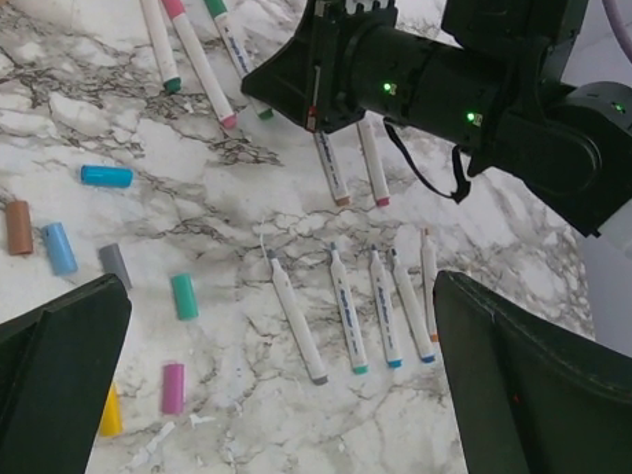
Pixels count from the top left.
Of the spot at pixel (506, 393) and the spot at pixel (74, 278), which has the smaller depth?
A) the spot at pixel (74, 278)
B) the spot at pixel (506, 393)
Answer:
B)
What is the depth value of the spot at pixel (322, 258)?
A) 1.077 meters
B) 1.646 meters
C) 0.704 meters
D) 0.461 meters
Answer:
D)
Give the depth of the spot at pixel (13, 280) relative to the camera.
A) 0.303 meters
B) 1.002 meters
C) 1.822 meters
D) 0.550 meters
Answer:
A)
